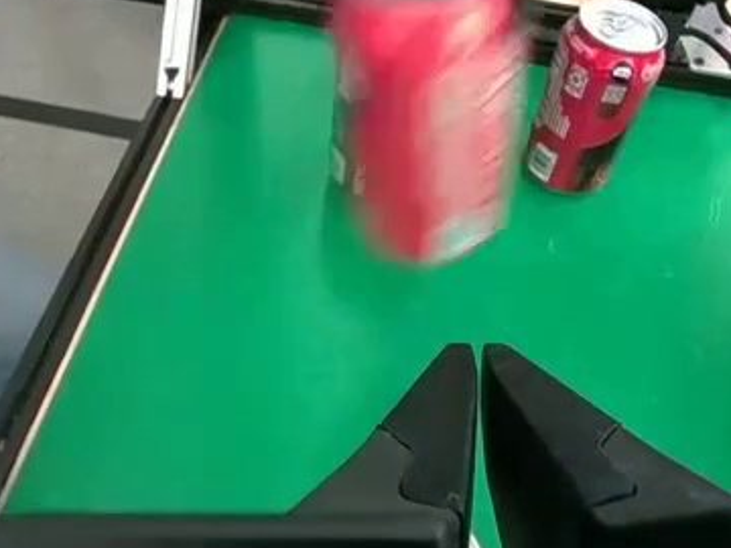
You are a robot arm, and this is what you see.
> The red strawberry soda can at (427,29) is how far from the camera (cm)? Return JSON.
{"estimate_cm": 19.5}
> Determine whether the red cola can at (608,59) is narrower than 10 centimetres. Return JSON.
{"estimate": true}
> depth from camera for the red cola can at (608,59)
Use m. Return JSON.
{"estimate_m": 0.380}
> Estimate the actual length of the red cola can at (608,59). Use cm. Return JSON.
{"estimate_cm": 12.6}
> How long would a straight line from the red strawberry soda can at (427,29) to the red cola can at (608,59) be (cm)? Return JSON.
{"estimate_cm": 21.8}
